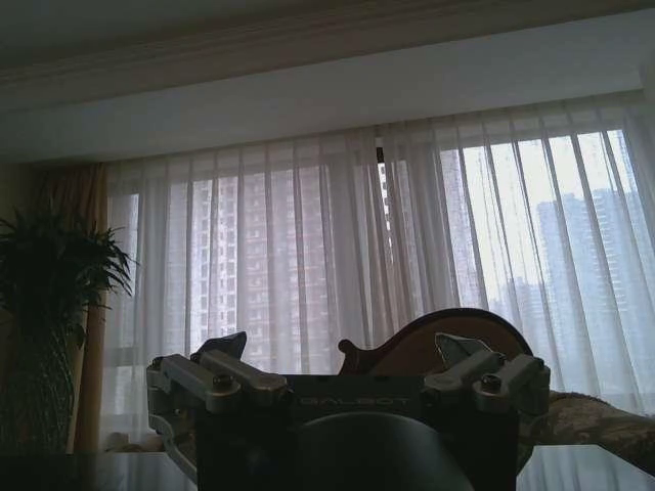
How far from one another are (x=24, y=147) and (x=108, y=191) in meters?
0.55

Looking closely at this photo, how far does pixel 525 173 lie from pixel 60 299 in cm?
266.8

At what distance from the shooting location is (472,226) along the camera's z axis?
2.42 m

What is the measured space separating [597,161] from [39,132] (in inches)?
129.09

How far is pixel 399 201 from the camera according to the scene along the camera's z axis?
100.03 inches

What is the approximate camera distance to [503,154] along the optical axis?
248.6cm

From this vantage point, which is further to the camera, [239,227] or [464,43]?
[239,227]

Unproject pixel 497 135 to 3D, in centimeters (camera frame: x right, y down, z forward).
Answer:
(110.9, -71.3, 252.9)

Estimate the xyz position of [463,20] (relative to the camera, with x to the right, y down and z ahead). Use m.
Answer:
(0.614, -0.996, 1.743)

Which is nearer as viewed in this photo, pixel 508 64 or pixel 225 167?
pixel 508 64

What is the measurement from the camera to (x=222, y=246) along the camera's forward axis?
263.9 centimetres

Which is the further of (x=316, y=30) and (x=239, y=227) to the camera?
(x=239, y=227)

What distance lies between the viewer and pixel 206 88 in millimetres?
1975

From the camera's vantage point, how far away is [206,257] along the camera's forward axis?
2641mm

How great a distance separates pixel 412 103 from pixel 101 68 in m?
1.65

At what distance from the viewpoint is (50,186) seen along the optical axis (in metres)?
2.79

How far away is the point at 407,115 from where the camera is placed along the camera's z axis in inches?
92.92

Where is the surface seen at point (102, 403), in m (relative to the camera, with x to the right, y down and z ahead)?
(-1.412, 1.000, 2.546)

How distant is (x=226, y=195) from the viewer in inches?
107.06

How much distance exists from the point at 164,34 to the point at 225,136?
0.68m

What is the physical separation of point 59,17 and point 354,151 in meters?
1.69
